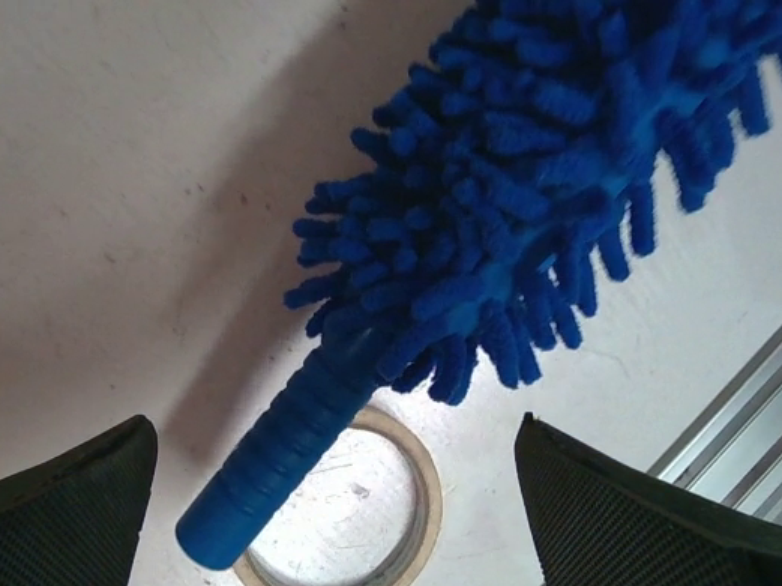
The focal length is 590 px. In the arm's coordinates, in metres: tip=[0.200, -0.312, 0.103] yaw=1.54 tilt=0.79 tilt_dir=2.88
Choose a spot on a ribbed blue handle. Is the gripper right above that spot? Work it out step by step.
Ribbed blue handle: pixel (281, 466)
Going straight down, the gripper lands at: (310, 405)
Error right in the picture ≈ -0.008 m
Error up in the picture ≈ -0.019 m
Picture right, in the arm's axes = (cos(yaw), sin(yaw)) = (cos(1.54), sin(1.54)) = (0.031, 1.000)
Picture up, in the arm's axes = (-sin(yaw), cos(yaw)) = (-1.000, 0.031)
Move = error right * picture right + error up * picture up = -0.008 * (0.031, 1.000) + (-0.019) * (-1.000, 0.031) = (0.019, -0.009) m
Target = tip + move = (0.200, -0.312) + (0.019, -0.009) = (0.219, -0.321) m
Length of the move = sqrt(0.019^2 + (-0.009)^2) = 0.021 m
Lined up (within 0.02 m)? 0.021 >= 0.02, so no
